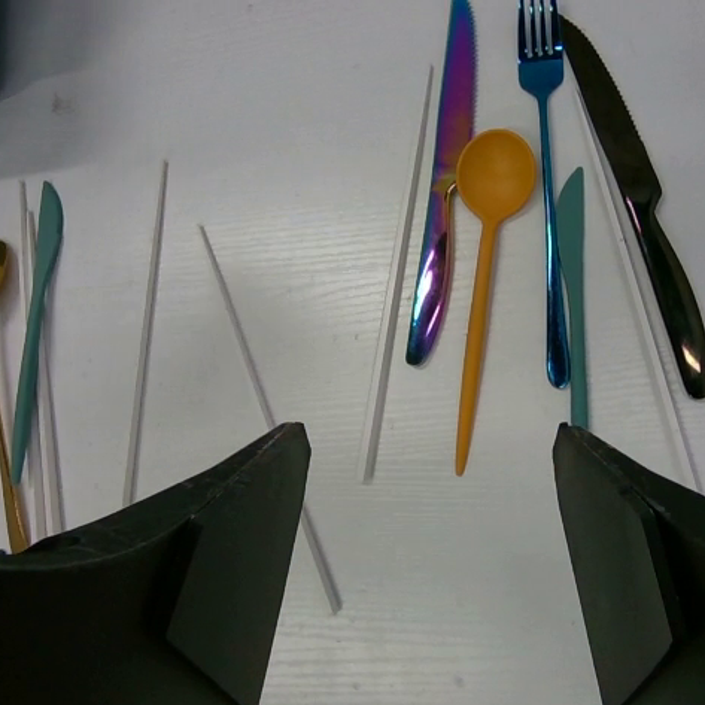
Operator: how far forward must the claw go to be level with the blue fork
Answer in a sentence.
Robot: That'd be 251 mm.
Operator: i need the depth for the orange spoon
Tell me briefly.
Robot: Looks like 300 mm.
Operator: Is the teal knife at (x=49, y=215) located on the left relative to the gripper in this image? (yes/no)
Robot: Yes
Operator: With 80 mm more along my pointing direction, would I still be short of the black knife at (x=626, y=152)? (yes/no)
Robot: Yes
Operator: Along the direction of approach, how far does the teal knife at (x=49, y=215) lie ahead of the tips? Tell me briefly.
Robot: 224 mm.
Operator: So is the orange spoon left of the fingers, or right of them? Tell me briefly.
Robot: Hmm, right.
